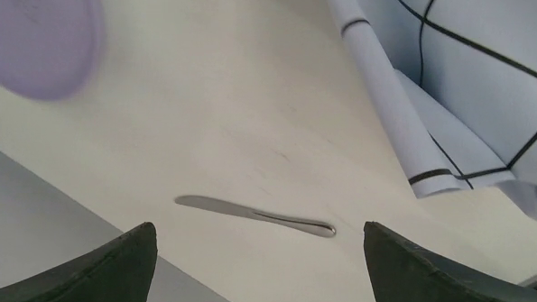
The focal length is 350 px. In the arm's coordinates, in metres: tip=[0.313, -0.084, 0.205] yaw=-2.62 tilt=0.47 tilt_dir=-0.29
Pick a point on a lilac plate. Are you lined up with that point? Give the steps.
Lilac plate: pixel (38, 22)
Spot straight below the gripper: (333, 99)
Error right in the picture ≈ -0.299 m
Error up in the picture ≈ 0.056 m
Picture right, in the arm's axes = (cos(yaw), sin(yaw)) = (cos(-2.62), sin(-2.62)) = (-0.867, -0.498)
Picture up, in the arm's axes = (-sin(yaw), cos(yaw)) = (0.498, -0.867)
Move = error right × picture right + error up × picture up = -0.299 × (-0.867, -0.498) + 0.056 × (0.498, -0.867) = (0.287, 0.100) m
New position = tip + move = (0.313, -0.084) + (0.287, 0.100) = (0.600, 0.016) m
Length of the move = √(0.287² + 0.100²) = 0.304 m
Lined up (within 0.02 m)? 0.304 ≥ 0.02, so no
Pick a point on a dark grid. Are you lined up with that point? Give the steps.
Dark grid: pixel (509, 61)
Spot straight below the gripper: (333, 99)
Error right in the picture ≈ 0.100 m
Error up in the picture ≈ 0.054 m
Picture right, in the arm's axes = (cos(yaw), sin(yaw)) = (cos(-2.62), sin(-2.62)) = (-0.867, -0.498)
Picture up, in the arm's axes = (-sin(yaw), cos(yaw)) = (0.498, -0.867)
Move = error right × picture right + error up × picture up = 0.100 × (-0.867, -0.498) + 0.054 × (0.498, -0.867) = (-0.060, -0.097) m
New position = tip + move = (0.313, -0.084) + (-0.060, -0.097) = (0.253, -0.181) m
Length of the move = √((-0.060)² + (-0.097)²) = 0.114 m
Lined up (within 0.02 m)? 0.114 ≥ 0.02, so no
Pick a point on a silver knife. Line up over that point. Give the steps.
Silver knife: pixel (210, 204)
Spot straight below the gripper: (333, 99)
Error right in the picture ≈ -0.130 m
Error up in the picture ≈ -0.134 m
Picture right, in the arm's axes = (cos(yaw), sin(yaw)) = (cos(-2.62), sin(-2.62)) = (-0.867, -0.498)
Picture up, in the arm's axes = (-sin(yaw), cos(yaw)) = (0.498, -0.867)
Move = error right × picture right + error up × picture up = -0.130 × (-0.867, -0.498) + (-0.134) × (0.498, -0.867) = (0.046, 0.181) m
New position = tip + move = (0.313, -0.084) + (0.046, 0.181) = (0.359, 0.097) m
Length of the move = √(0.046² + 0.181²) = 0.187 m
Lined up before the move (within 0.02 m)? 0.187 ≥ 0.02, so no
